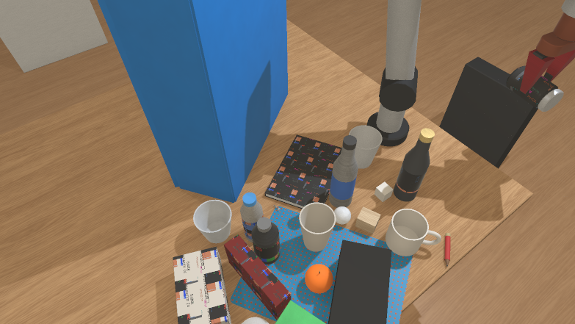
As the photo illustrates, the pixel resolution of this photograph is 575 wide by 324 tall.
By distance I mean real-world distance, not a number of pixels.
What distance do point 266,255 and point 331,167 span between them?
0.329 meters

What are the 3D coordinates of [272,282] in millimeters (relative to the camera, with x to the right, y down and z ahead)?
(-30, 245, 771)

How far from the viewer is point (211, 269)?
2.687 feet

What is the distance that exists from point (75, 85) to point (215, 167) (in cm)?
214.6

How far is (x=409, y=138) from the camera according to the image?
3.756 ft

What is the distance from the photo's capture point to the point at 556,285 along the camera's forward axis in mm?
1643

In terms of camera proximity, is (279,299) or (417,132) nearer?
(279,299)

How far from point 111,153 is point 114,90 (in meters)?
0.295

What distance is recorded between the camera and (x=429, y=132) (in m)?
0.842

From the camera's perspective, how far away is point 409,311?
158.4 cm

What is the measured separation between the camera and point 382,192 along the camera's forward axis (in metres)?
0.984

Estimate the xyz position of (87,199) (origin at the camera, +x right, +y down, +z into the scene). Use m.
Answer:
(-0.538, 0.101, 1.021)

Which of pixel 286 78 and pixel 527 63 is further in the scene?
pixel 286 78

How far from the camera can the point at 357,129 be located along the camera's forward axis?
1049mm

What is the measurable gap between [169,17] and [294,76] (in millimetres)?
766

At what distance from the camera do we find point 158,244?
934mm

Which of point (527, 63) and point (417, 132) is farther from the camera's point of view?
point (417, 132)
